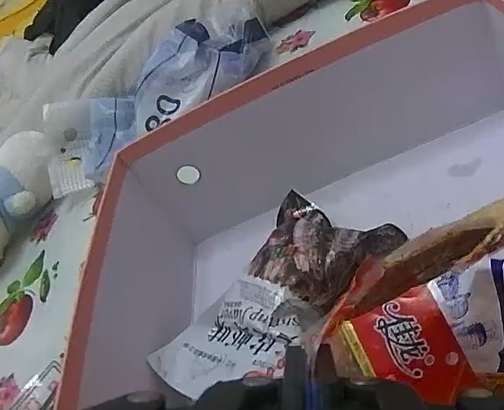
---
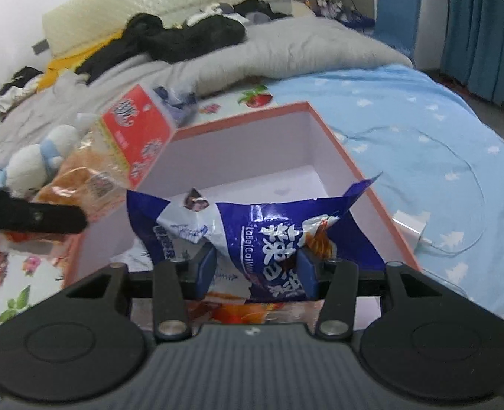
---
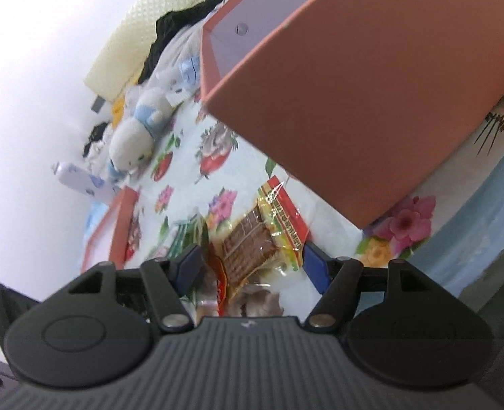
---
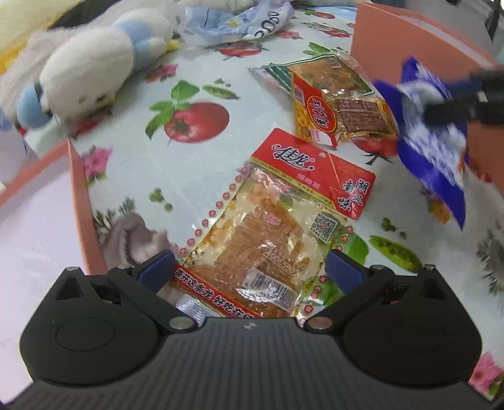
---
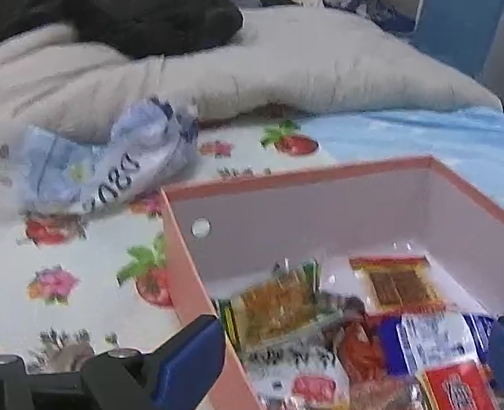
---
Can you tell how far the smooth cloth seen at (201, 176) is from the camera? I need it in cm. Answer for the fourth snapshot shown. 19.2 cm
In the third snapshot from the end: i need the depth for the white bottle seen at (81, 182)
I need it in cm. 52.4 cm
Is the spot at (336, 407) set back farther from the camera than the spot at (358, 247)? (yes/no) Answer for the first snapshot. no
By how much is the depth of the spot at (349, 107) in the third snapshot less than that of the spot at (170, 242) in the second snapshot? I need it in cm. 6.8 cm
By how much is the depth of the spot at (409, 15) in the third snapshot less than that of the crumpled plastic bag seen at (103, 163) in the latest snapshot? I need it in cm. 58.9 cm
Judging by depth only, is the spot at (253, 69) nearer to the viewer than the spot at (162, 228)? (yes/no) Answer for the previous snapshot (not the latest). no
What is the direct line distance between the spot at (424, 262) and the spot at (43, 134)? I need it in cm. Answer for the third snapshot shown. 239.3 cm
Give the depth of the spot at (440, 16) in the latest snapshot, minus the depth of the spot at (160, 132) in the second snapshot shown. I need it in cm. 168.2 cm
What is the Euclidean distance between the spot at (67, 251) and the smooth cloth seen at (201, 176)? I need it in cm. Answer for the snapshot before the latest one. 13.7 cm
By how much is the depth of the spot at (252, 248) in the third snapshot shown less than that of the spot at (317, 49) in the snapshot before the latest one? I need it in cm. 14.3 cm
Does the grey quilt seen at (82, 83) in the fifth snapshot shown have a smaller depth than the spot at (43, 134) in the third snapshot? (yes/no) yes
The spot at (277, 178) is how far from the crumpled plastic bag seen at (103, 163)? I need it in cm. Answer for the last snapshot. 23.2 cm
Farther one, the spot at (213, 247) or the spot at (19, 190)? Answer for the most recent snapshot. the spot at (19, 190)
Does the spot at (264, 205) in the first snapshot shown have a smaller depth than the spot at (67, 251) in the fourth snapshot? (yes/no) no
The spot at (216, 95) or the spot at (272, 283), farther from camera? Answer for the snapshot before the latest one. the spot at (216, 95)
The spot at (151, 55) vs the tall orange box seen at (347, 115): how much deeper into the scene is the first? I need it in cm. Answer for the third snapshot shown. 78.6 cm
